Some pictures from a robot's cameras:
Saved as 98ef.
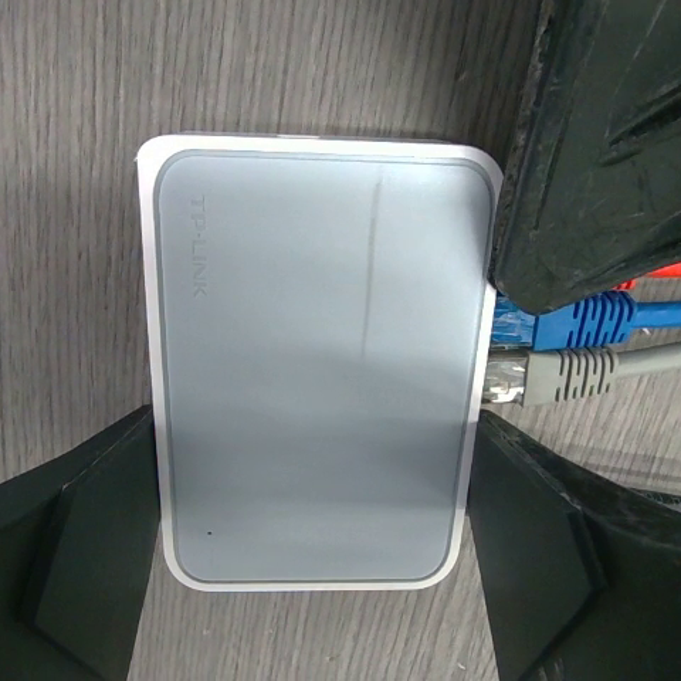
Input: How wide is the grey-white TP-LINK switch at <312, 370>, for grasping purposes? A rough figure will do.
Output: Roughly 0.07 metres.
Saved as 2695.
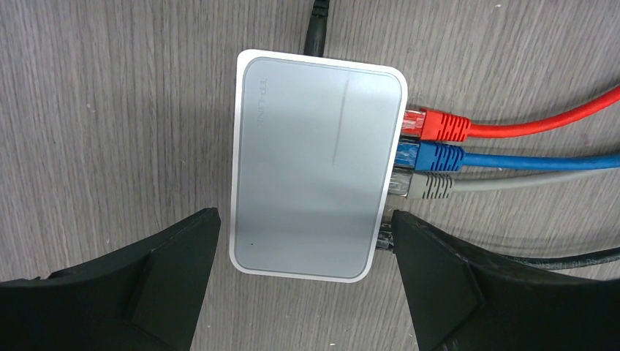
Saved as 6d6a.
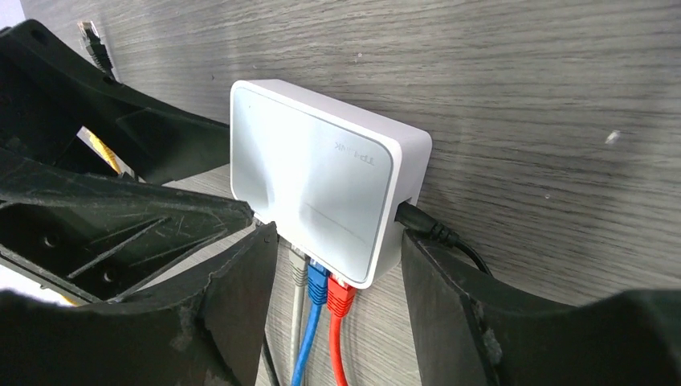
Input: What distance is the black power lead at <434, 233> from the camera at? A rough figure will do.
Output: Roughly 0.13 metres.
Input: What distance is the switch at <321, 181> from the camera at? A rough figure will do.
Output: Roughly 0.14 metres.
